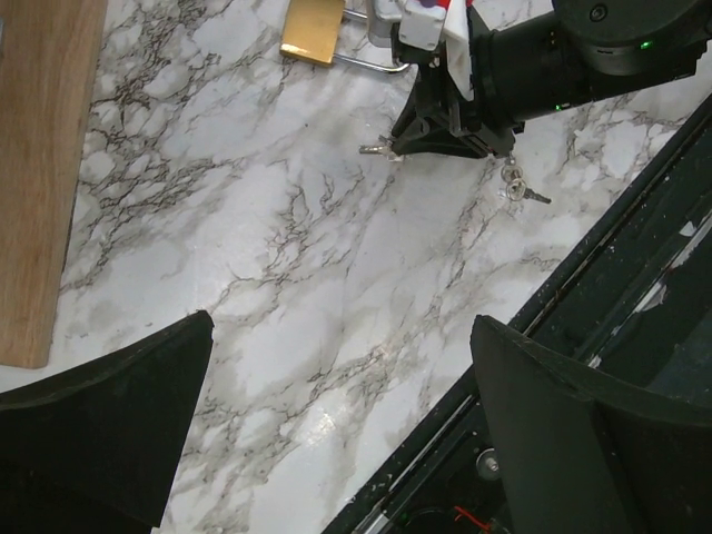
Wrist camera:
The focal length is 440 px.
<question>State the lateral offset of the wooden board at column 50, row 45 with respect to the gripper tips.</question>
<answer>left by 24.0cm</answer>
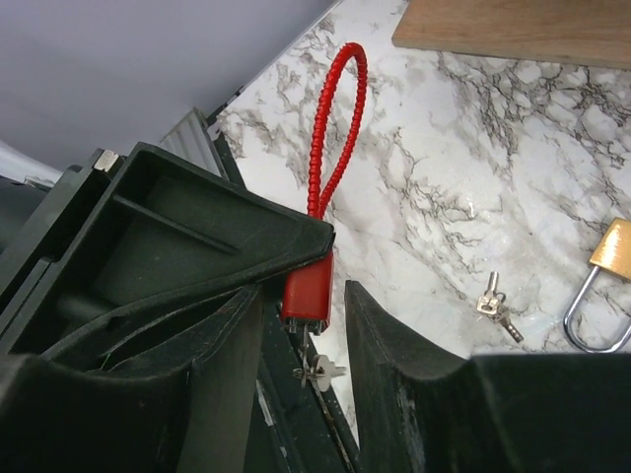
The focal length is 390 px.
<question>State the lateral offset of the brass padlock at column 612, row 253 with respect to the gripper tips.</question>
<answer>right by 25.4cm</answer>
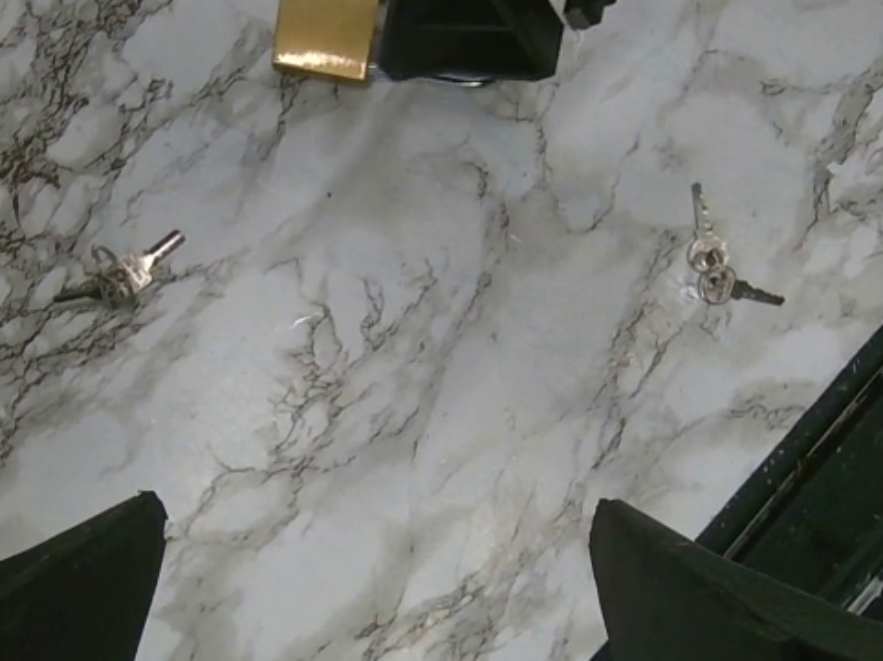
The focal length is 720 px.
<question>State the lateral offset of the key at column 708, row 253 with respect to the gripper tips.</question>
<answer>right by 15.9cm</answer>
